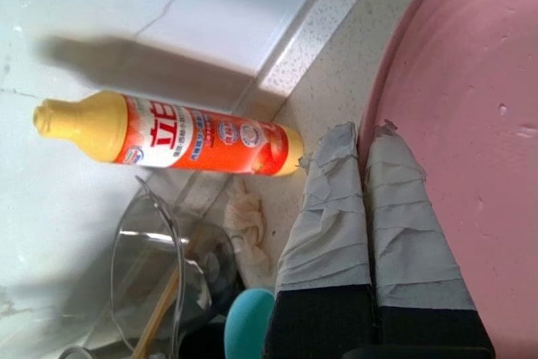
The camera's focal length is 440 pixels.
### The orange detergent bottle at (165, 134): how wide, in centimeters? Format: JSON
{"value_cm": 5.5}

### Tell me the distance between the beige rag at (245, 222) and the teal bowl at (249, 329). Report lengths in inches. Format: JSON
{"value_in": 4.5}

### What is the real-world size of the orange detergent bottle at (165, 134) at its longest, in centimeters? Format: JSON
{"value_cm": 23.8}

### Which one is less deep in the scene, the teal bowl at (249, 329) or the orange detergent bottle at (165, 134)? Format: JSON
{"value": "orange detergent bottle"}

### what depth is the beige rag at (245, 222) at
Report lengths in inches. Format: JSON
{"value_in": 19.5}

